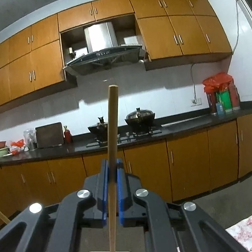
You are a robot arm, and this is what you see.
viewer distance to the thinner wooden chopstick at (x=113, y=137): 0.10 meters
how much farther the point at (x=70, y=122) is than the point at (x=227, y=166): 0.60 meters
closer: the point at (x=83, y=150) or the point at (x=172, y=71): the point at (x=83, y=150)
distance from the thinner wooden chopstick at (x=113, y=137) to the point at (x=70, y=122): 1.96 meters
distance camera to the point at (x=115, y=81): 1.89 meters
